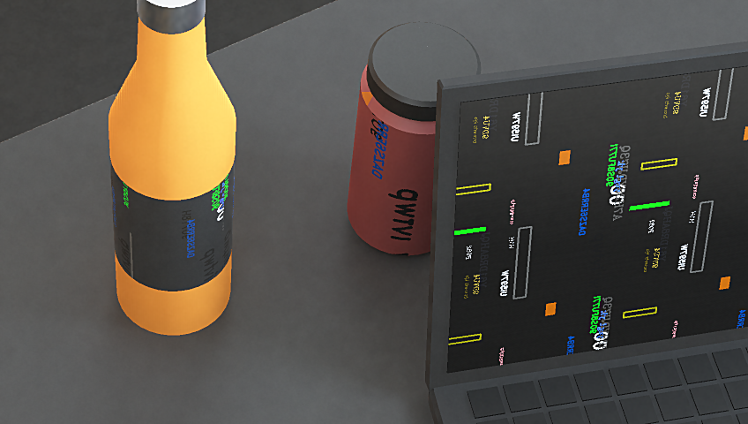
Quick sanity check: the bottle at (172, 175) more than 640 millimetres out from the camera?
Yes.
Seen from the camera, which is farther off, the surface at (28, 3) or the surface at (669, 97)?
surface at (28, 3)
Given 460 millimetres, is the jar at (401, 133) nearer the camera than that?
No.
Given the surface at (475, 109) and the surface at (354, 99), return the one farther from the camera.
surface at (354, 99)
how far away is the surface at (657, 176) from the camera in this shot
Give it in mm.
921
Report the point-to-point distance between the surface at (741, 368) and the bottle at (172, 175). Give it in mm.
319
Tell me the distance between the camera and the surface at (537, 367). Give it in mm.
980
Looking at this photo, what's the depth of the surface at (741, 368)? Give it in mm.
991
